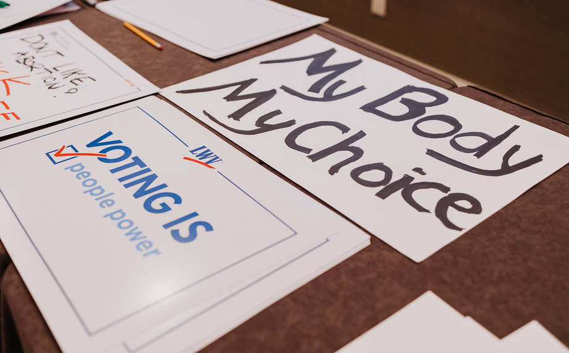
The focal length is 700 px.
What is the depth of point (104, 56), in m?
1.15
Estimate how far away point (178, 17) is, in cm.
130.1
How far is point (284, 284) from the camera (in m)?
0.70
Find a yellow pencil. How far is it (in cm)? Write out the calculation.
Location: (143, 35)
Edges: (123, 22), (161, 48)
Size in pixels = √((161 - 123)² + (48 - 22)²) = 46 px
Physical size ≈ 8.0 cm
Depth = focal length × physical size / size in pixels = 700 × 8.0 / 46 = 121.7 cm
